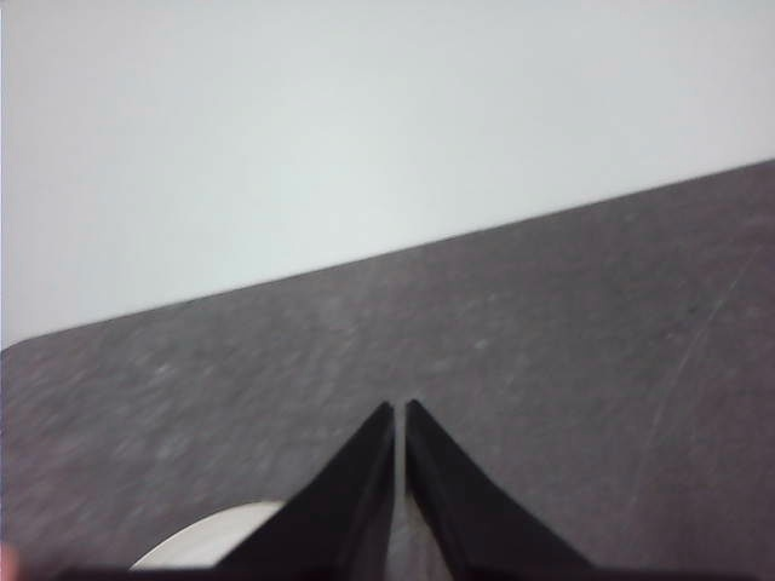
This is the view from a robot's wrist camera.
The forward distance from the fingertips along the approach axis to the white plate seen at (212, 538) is 203 mm.
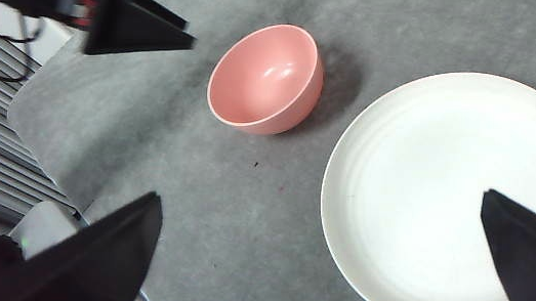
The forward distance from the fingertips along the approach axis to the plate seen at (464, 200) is 194 mm.
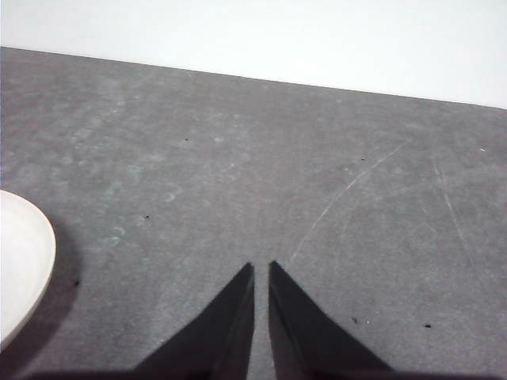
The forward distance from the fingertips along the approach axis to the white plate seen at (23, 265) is 109 mm.
